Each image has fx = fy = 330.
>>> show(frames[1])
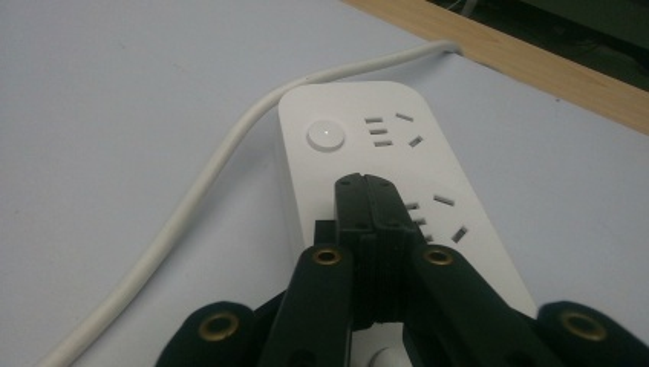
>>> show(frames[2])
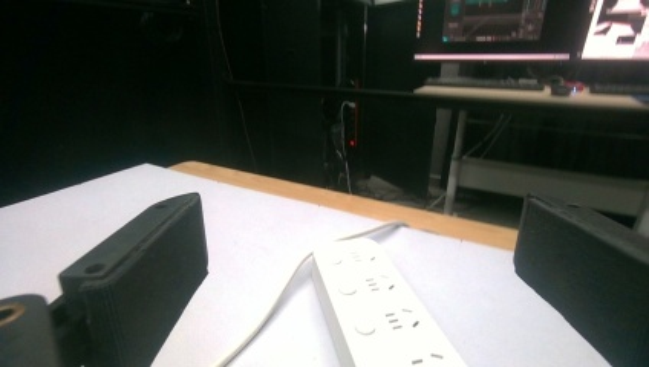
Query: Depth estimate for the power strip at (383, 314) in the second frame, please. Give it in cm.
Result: Approx. 25.3cm
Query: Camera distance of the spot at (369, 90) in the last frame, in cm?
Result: Approx. 119.0cm
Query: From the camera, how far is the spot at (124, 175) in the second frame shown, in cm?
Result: Approx. 61.5cm
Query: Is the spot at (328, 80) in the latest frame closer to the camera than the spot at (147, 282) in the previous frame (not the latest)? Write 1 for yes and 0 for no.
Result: 0
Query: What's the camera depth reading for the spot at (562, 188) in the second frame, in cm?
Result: Approx. 167.2cm
